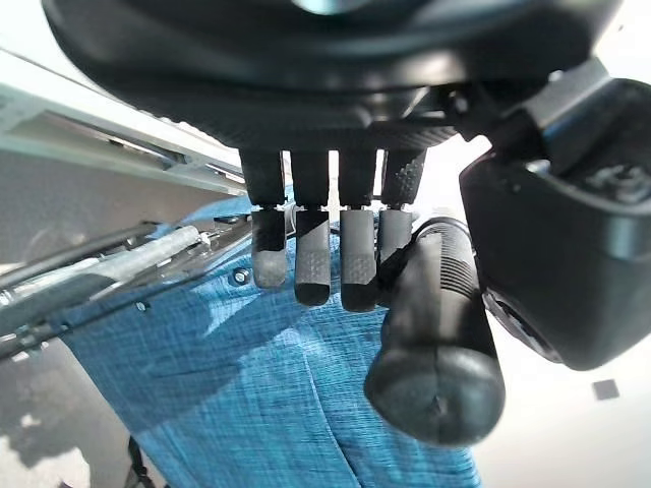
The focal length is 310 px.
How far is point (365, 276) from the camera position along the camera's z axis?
0.118 metres

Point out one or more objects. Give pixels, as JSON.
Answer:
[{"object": "black ribbed push-handle grip", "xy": [437, 334]}]

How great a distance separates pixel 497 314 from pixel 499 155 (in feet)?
0.152

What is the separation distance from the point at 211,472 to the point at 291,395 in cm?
17.5

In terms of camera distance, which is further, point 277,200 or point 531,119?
point 277,200

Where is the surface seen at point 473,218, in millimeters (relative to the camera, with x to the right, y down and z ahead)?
(31, -9, 72)

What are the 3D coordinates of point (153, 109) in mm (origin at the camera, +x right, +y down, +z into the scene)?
(-38, -30, 63)

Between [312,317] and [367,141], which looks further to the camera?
[312,317]

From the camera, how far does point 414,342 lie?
8.7cm

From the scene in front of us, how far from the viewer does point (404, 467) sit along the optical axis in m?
0.283

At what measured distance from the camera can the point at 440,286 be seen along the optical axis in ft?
0.297

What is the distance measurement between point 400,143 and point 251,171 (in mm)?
58

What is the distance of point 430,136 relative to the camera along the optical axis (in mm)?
79

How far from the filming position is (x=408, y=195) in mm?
125

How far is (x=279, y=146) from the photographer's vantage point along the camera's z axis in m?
0.083

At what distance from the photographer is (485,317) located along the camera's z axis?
0.288 feet

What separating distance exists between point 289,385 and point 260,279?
21.8cm

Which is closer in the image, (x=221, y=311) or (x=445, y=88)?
(x=445, y=88)
